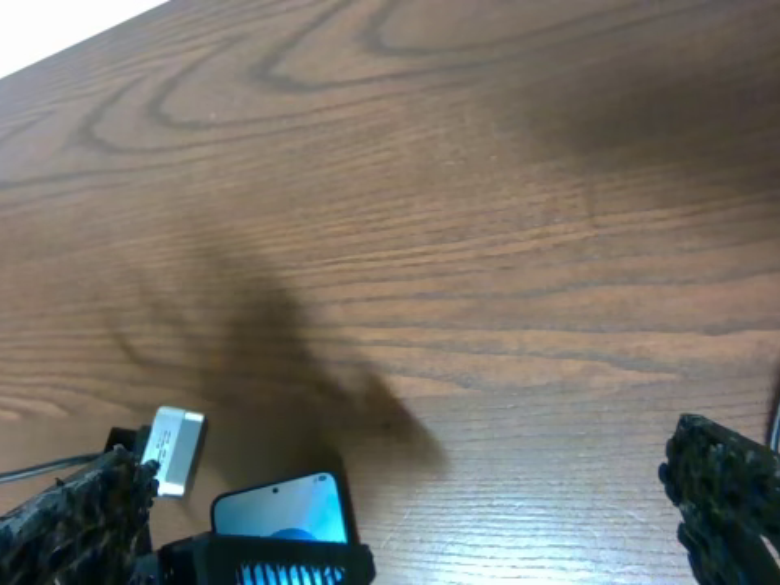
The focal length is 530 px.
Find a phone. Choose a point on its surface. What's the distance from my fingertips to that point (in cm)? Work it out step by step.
Where the fingertips would meet: at (383, 483), depth: about 9.5 cm
Phone: at (290, 511), depth: about 30.7 cm
Forward = object depth - fingertip depth = 30.7 - 9.5 = 21.2 cm
Right of the fingertips: about -5.5 cm
Down from the fingertips: about 9.4 cm
Total distance = sqrt(forward^2 + right^2 + down^2) = sqrt(21.2^2 + (-5.5)^2 + 9.4^2) = 23.8 cm
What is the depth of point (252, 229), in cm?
38.5
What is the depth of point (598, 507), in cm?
27.0
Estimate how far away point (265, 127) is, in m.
0.393
